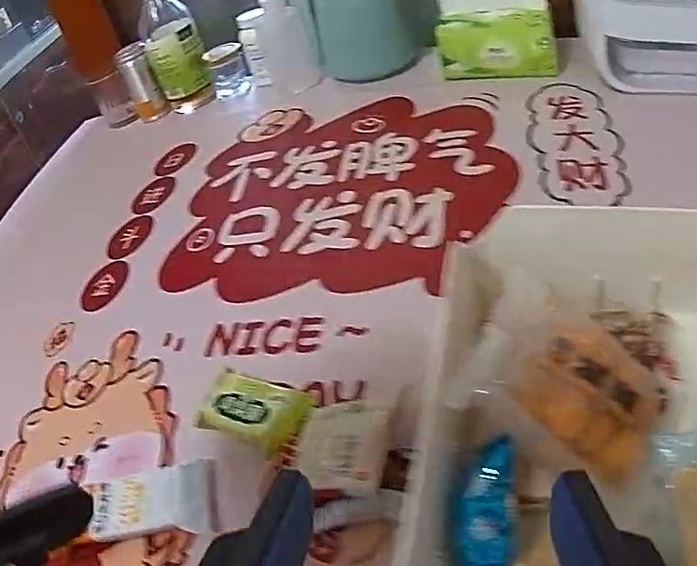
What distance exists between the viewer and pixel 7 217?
2.330 ft

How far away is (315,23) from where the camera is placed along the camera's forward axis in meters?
0.643

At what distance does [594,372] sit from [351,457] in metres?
0.133

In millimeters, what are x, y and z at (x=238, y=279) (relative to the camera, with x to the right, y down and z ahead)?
(-91, -4, 467)

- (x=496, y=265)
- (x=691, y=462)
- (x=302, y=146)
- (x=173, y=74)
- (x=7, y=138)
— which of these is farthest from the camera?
(x=7, y=138)

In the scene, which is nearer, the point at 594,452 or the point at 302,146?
the point at 594,452

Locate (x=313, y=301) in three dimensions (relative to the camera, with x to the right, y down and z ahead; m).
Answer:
(-0.027, 0.014, 0.426)

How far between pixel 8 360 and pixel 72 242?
161 mm

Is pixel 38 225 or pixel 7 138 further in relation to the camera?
pixel 7 138

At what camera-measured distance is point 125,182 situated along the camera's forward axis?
65.2 centimetres

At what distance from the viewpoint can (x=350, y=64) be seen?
0.649 m

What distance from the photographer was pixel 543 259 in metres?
0.328

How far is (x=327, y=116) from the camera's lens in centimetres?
62.3

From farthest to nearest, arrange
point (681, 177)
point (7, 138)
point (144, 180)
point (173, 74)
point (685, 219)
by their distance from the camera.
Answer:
point (7, 138), point (173, 74), point (144, 180), point (681, 177), point (685, 219)

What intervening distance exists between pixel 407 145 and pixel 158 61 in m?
0.383

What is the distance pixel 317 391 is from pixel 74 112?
1.838 m

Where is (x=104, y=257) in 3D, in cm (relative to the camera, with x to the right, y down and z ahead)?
(-25.3, -3.0, 55.1)

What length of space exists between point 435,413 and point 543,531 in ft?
0.269

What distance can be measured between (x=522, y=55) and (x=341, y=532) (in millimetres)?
510

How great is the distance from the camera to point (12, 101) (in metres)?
1.499

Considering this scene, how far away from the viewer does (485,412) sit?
9.86 inches

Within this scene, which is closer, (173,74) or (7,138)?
(173,74)

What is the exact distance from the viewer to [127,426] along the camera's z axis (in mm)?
390
